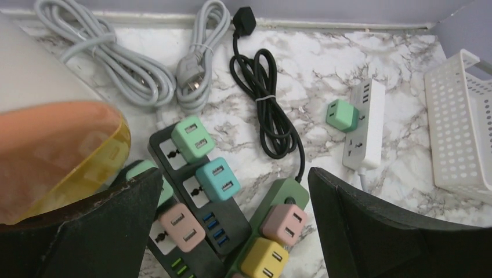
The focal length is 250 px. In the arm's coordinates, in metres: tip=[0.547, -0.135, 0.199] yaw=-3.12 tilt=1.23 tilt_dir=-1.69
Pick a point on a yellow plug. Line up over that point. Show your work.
Yellow plug: at (267, 257)
Going straight down, the gripper lands at: (190, 198)
Error right in the picture: about 0.072 m
Error up in the picture: about -0.059 m
Picture right, in the arm's axes = (cos(yaw), sin(yaw)) = (cos(-3.12), sin(-3.12)) = (-1.000, -0.022)
Picture up, in the arm's axes = (-sin(yaw), cos(yaw)) = (0.022, -1.000)
Move = error right * picture right + error up * picture up = 0.072 * (-1.000, -0.022) + (-0.059) * (0.022, -1.000) = (-0.073, 0.057) m
New position = tip + move = (0.547, -0.135) + (-0.073, 0.057) = (0.474, -0.078) m
Length of the move = sqrt((-0.073)^2 + 0.057^2) = 0.093 m
Lined up before moving (within 0.02 m)? 0.093 >= 0.02, so no
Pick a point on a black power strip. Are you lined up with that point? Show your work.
Black power strip: at (219, 215)
Going straight down, the gripper lands at: (190, 198)
Error right in the picture: about 0.036 m
Error up in the picture: about -0.018 m
Picture right, in the arm's axes = (cos(yaw), sin(yaw)) = (cos(-3.12), sin(-3.12)) = (-1.000, -0.022)
Picture up, in the arm's axes = (-sin(yaw), cos(yaw)) = (0.022, -1.000)
Move = error right * picture right + error up * picture up = 0.036 * (-1.000, -0.022) + (-0.018) * (0.022, -1.000) = (-0.036, 0.017) m
New position = tip + move = (0.547, -0.135) + (-0.036, 0.017) = (0.511, -0.118) m
Length of the move = sqrt((-0.036)^2 + 0.017^2) = 0.040 m
Lined up (within 0.02 m)? 0.040 >= 0.02, so no
